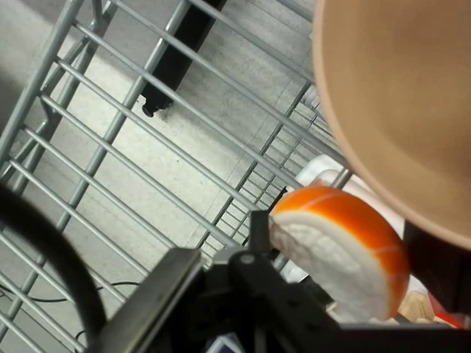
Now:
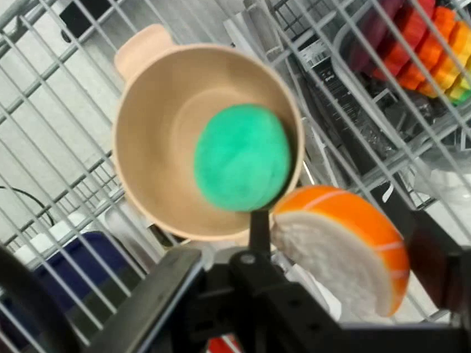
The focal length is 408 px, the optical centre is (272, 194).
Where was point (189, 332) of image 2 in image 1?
on the gripper
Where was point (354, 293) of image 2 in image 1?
moved
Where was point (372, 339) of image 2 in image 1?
on the gripper
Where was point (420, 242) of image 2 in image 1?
on the gripper
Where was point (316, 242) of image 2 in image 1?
moved
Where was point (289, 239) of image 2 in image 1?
moved
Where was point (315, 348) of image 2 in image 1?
on the gripper
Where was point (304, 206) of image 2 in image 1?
moved
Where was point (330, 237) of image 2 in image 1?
moved
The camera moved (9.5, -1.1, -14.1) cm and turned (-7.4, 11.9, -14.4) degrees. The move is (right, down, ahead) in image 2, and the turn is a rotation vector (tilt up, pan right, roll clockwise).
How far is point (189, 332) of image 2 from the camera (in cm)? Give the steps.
In image 1: it moves with the camera, so can't triangulate
Estimated depth ≈ 11.4 cm
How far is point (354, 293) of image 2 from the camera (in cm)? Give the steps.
In image 1: it moved, so can't triangulate
Estimated depth ≈ 16.2 cm
